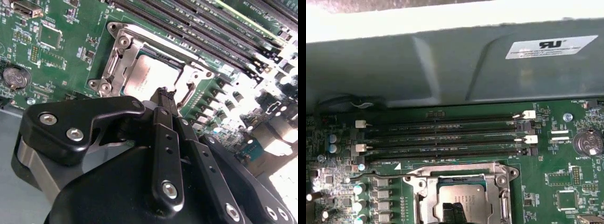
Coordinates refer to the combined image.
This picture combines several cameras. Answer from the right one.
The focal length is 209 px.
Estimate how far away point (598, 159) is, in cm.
18.2
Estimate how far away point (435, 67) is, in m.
0.099
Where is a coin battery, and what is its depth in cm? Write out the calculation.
Location: (588, 142)
Opposite edges: (586, 130), (589, 156)
Size in pixels = √((589 - 586)² + (156 - 130)²) = 26 px
Physical size ≈ 2.3 cm
Distance from the camera = focal length · physical size / size in pixels = 209 · 2.3 / 26 = 18.5 cm
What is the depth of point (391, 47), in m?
0.084
